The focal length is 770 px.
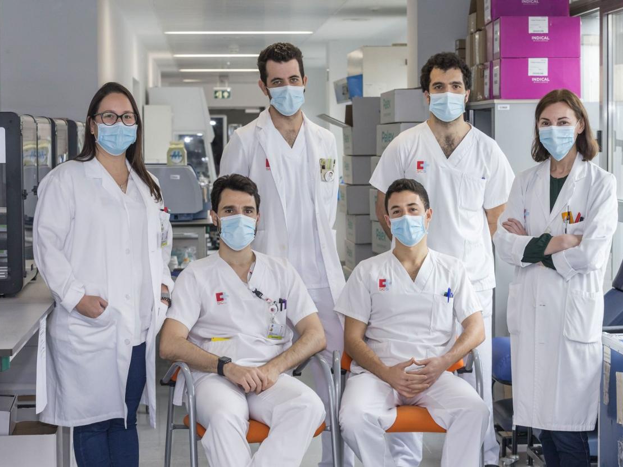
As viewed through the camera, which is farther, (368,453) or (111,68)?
(111,68)

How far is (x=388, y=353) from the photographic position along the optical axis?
285 centimetres

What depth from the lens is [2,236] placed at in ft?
9.19

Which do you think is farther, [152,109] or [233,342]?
[152,109]

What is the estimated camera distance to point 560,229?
2.74m

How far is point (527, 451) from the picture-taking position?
3.41 metres

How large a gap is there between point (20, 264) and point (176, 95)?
8.19 m

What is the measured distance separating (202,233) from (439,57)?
105 inches

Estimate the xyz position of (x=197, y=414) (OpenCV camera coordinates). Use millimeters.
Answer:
(-381, 608, 2590)

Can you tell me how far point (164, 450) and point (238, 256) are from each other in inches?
53.7

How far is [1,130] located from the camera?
2.73m

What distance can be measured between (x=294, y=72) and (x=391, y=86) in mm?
5125

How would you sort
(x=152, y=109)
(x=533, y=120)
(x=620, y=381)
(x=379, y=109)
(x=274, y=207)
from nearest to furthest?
1. (x=620, y=381)
2. (x=274, y=207)
3. (x=533, y=120)
4. (x=379, y=109)
5. (x=152, y=109)

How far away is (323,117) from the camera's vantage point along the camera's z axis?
668 cm

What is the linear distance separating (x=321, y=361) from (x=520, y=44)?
98.6 inches

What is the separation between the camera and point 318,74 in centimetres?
1480

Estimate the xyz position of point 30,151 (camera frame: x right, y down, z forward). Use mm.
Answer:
(-1095, -321, 3017)

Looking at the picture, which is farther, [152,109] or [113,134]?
[152,109]

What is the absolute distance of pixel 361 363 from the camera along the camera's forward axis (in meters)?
2.83

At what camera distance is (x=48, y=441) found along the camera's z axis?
9.22 ft

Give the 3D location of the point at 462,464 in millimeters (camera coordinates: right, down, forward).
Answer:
(508, 776, 2587)

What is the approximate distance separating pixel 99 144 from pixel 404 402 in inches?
55.4

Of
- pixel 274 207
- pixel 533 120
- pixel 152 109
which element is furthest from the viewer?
pixel 152 109
